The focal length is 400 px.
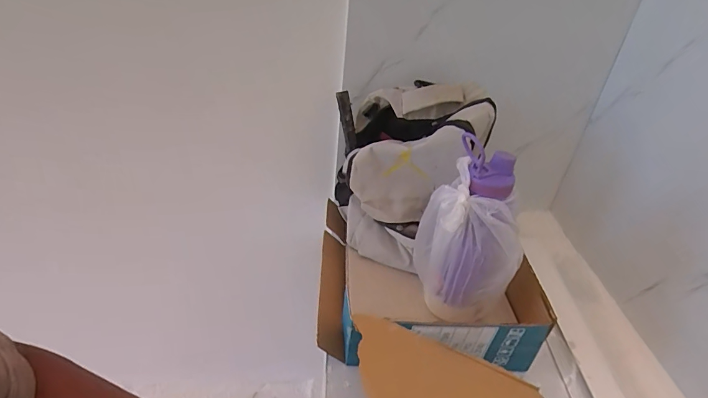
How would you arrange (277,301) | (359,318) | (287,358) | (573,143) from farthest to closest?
1. (287,358)
2. (277,301)
3. (573,143)
4. (359,318)

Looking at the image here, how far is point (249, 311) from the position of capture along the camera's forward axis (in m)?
1.162

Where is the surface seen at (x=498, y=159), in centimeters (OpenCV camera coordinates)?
(20.4, -5.6, 56.5)

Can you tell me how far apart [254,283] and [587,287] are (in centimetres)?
81.6

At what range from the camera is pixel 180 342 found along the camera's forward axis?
1218mm

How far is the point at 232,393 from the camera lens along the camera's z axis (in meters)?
1.414

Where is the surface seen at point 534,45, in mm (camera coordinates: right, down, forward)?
(387, -330, 853)

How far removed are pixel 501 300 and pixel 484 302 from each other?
27 mm

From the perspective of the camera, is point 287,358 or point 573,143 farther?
point 287,358

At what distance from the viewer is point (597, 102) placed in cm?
91.7

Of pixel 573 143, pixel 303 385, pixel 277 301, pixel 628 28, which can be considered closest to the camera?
pixel 628 28

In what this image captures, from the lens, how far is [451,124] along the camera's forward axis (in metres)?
0.723

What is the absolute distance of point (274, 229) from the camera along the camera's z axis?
97.5cm

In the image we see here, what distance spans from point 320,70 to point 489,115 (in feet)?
1.032

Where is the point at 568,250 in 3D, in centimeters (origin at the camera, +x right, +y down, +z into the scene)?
(50.8, 12.1, 94.2)

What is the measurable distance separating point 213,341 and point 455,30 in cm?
108.9

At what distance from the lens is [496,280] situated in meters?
0.615

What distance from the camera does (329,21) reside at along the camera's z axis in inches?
23.45

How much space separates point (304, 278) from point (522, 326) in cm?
63.7

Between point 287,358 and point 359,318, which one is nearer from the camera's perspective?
point 359,318

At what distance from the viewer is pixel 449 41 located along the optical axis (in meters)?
0.903

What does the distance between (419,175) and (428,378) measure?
359 mm

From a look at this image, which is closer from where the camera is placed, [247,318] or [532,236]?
[532,236]
